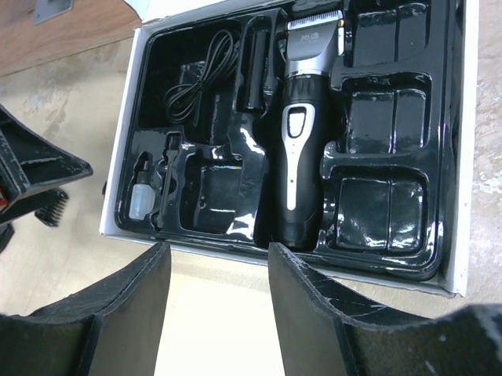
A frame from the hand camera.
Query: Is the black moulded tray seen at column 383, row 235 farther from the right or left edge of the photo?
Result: left
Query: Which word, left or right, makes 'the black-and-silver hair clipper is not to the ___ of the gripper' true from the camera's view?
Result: left
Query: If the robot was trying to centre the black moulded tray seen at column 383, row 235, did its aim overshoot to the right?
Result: no
